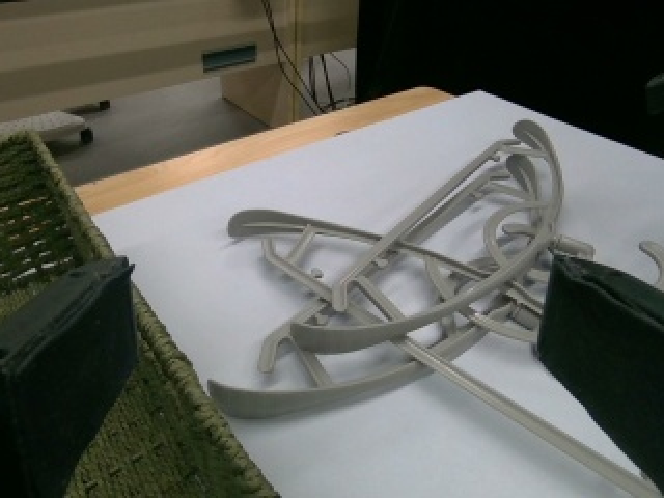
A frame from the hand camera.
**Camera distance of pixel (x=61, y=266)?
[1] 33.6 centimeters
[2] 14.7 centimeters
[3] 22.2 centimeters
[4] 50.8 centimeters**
[1]

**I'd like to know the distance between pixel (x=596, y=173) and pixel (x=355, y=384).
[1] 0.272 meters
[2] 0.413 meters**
[2]

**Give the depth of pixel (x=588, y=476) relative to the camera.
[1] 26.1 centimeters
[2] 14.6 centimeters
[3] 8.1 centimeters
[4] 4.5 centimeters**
[1]

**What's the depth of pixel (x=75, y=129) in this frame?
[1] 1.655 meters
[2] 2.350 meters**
[1]

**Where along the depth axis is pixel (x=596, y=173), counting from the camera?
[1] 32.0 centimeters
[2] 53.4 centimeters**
[2]

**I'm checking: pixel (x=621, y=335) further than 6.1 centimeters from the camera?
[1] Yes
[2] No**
[1]

